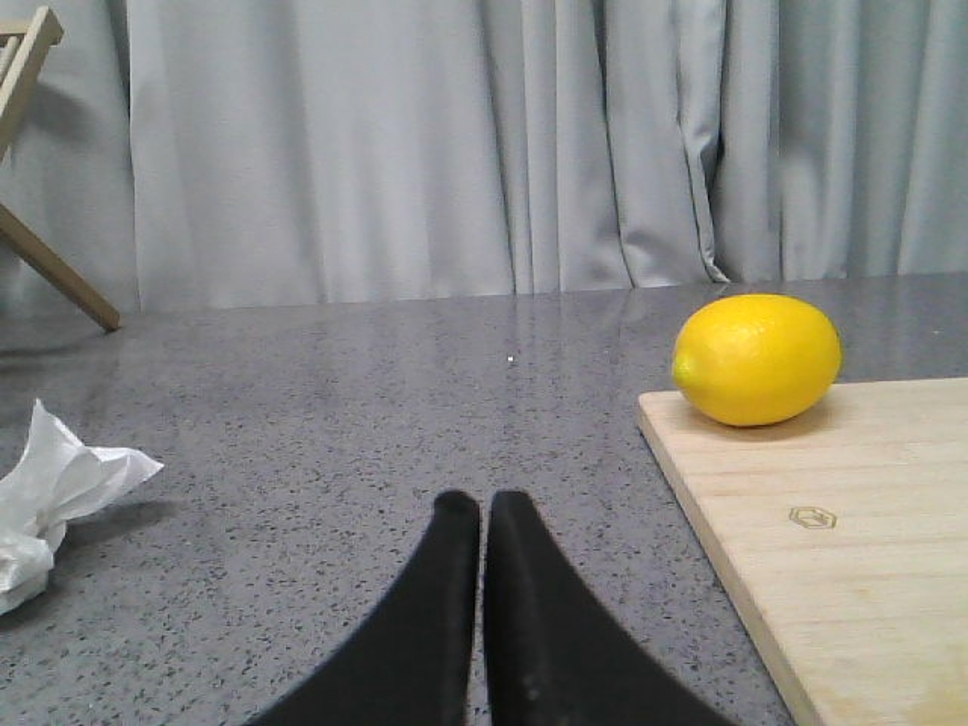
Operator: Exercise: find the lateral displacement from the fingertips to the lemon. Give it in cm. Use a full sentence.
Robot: To be in line with the lemon, the fingertips should slide 12.9 cm to the right.
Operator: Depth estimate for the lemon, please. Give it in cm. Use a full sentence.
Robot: The estimated depth of the lemon from the camera is 34.3 cm.
